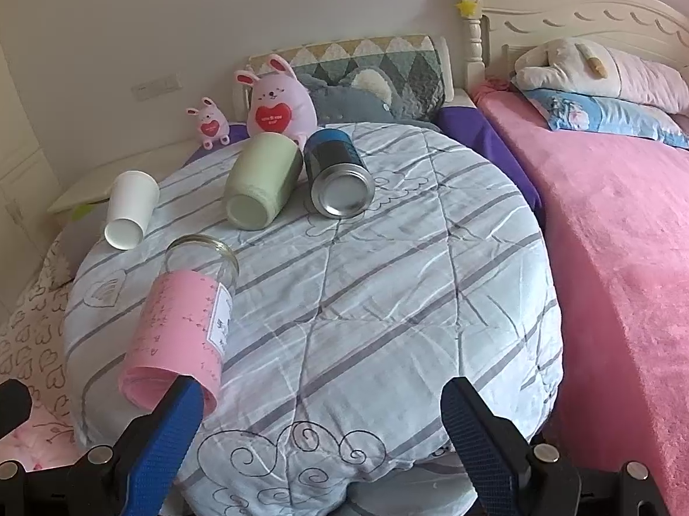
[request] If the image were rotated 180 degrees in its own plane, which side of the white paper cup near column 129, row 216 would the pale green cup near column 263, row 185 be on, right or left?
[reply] left
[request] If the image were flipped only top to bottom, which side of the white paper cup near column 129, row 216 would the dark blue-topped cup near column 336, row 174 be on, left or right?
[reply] right
